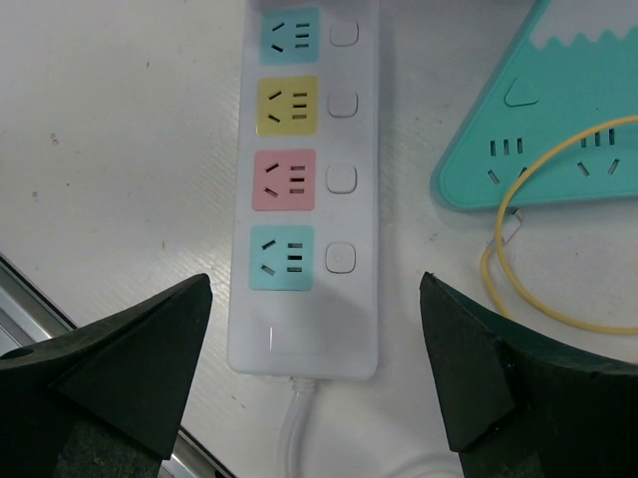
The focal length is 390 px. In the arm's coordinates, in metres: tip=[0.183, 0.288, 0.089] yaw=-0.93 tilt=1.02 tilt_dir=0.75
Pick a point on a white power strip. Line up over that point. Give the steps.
White power strip: pixel (304, 314)
Where the gripper would land: (334, 286)
Gap right in the image ~ -0.015 m
Gap up in the image ~ -0.014 m
Image right, in the arm's axes = (cos(yaw), sin(yaw)) = (cos(-0.93), sin(-0.93)) = (0.598, -0.802)
Image up, in the arm's axes = (-sin(yaw), cos(yaw)) = (0.802, 0.598)
Move = gap right * image right + gap up * image up = -0.015 * (0.598, -0.802) + (-0.014) * (0.802, 0.598) = (-0.020, 0.004) m
Target = tip + move = (0.183, 0.288) + (-0.020, 0.004) = (0.163, 0.292) m
Length of the move = sqrt((-0.020)**2 + 0.004**2) = 0.02040 m
Lined up to begin with (within 0.02 m)? 0.02040 >= 0.02, so no
